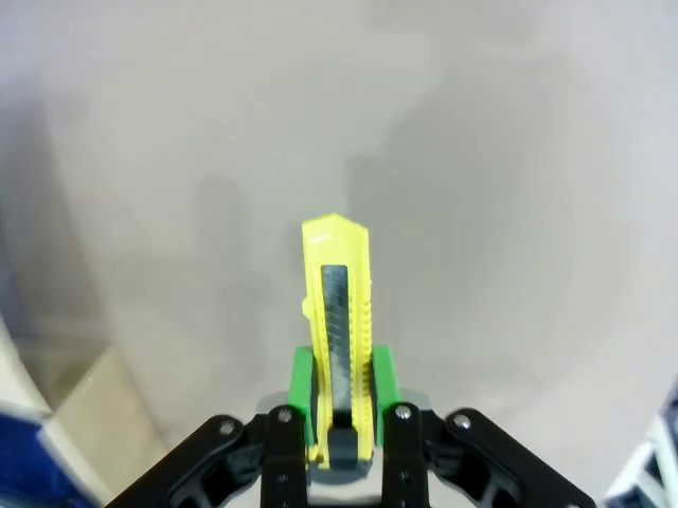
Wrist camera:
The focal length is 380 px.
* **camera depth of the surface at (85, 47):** 16.1 centimetres
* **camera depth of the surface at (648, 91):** 15.3 centimetres
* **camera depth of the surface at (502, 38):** 15.3 centimetres
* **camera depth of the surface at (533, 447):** 28.0 centimetres
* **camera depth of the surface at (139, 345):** 25.3 centimetres
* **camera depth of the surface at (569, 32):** 14.6 centimetres
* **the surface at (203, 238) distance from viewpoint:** 21.2 centimetres
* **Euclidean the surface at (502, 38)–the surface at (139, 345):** 30.1 centimetres
